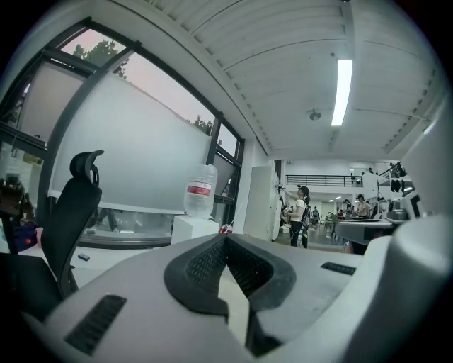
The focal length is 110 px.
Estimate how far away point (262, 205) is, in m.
1.871
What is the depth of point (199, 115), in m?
1.485
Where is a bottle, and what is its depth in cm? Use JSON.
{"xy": [199, 198], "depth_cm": 82.3}
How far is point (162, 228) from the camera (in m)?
1.097
